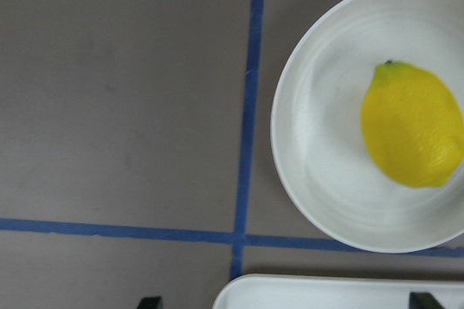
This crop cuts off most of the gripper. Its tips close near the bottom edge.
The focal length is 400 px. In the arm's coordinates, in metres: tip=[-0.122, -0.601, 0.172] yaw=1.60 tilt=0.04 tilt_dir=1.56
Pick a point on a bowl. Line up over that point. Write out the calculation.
Bowl: pixel (429, 24)
Going straight down, the gripper lands at: (259, 205)
Error right in the picture ≈ 0.128 m
Error up in the picture ≈ 0.138 m
Picture right, in the arm's axes = (cos(yaw), sin(yaw)) = (cos(1.60), sin(1.60)) = (-0.029, 1.000)
Picture up, in the arm's axes = (-sin(yaw), cos(yaw)) = (-1.000, -0.029)
Move = error right × picture right + error up × picture up = 0.128 × (-0.029, 1.000) + 0.138 × (-1.000, -0.029) = (-0.142, 0.124) m
New position = tip + move = (-0.122, -0.601) + (-0.142, 0.124) = (-0.264, -0.477) m
Length of the move = √((-0.142)² + 0.124²) = 0.189 m
Lined up to begin with (within 0.02 m)? 0.189 ≥ 0.02, so no
